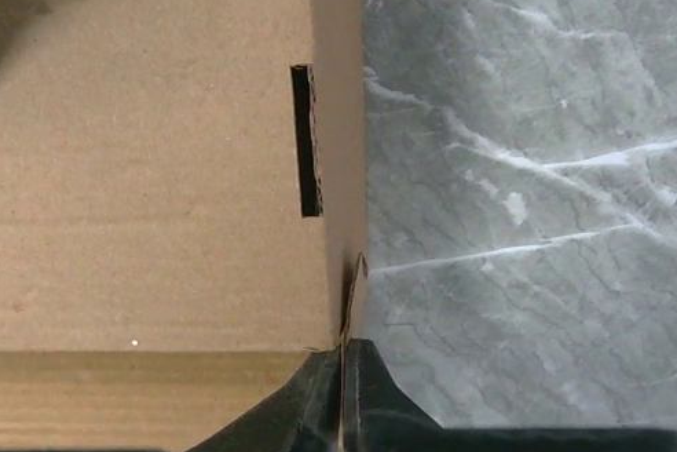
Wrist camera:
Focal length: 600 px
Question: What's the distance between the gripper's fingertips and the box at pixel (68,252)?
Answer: Measured at the fingertips, my distance to the box at pixel (68,252) is 68 mm.

